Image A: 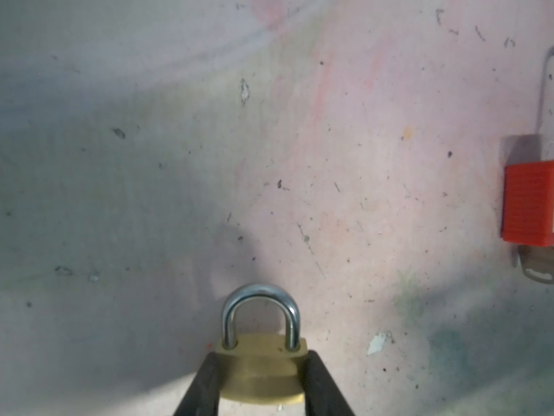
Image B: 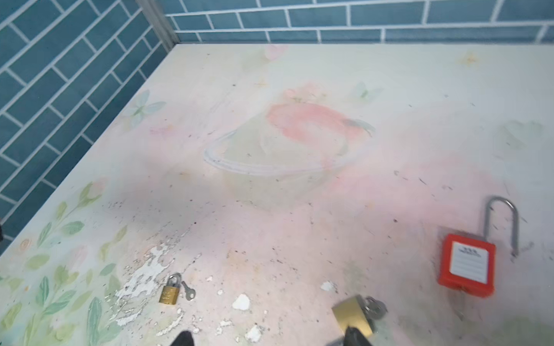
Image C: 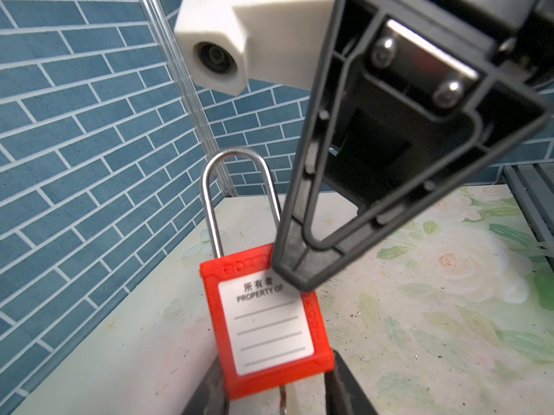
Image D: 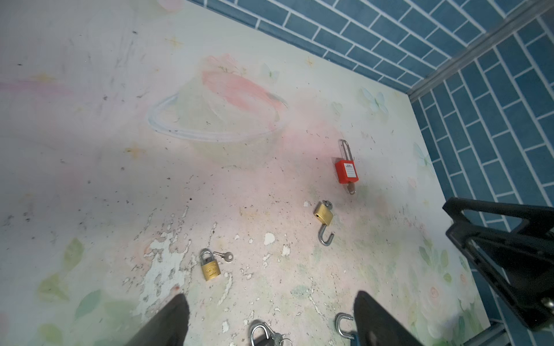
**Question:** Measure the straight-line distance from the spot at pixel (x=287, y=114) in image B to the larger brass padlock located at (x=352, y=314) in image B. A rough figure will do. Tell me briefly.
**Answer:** 12 inches

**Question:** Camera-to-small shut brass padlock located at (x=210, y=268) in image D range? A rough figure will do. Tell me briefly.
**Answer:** Around 10 inches.

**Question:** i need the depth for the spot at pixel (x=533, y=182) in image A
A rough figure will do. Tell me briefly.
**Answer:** Around 6 inches.

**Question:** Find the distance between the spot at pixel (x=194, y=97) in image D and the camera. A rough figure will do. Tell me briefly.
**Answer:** 13 inches.

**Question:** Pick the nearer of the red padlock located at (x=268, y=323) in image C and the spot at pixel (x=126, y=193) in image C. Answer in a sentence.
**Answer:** The red padlock located at (x=268, y=323) in image C is closer.

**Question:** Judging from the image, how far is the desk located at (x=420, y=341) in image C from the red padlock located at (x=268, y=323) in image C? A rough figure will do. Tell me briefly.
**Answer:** About 11 inches.

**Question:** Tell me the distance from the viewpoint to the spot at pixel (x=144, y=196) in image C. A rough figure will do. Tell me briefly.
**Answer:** 23 inches, roughly.

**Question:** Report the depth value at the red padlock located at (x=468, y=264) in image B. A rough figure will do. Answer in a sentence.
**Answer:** The red padlock located at (x=468, y=264) in image B sits about 10 inches away.

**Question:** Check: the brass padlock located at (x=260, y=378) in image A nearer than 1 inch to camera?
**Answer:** No.

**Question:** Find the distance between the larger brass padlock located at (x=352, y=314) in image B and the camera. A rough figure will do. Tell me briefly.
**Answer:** Depth: 10 inches.

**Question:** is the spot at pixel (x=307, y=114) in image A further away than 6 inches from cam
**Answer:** No.

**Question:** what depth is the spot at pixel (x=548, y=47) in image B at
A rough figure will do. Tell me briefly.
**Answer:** 15 inches, roughly.

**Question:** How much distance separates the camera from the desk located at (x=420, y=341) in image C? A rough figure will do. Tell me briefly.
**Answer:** 11 inches from the camera.

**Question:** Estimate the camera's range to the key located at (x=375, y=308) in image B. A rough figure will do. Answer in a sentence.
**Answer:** The depth is 10 inches.

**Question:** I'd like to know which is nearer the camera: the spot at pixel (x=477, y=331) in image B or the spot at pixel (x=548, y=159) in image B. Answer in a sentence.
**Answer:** The spot at pixel (x=477, y=331) in image B sits closer.

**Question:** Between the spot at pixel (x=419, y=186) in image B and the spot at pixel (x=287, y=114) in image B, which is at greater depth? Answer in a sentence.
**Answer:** The spot at pixel (x=287, y=114) in image B is further away.

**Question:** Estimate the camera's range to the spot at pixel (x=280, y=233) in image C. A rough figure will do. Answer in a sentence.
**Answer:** Its depth is about 3 inches.

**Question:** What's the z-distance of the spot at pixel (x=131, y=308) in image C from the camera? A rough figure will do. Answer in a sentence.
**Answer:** I'd estimate 18 inches.

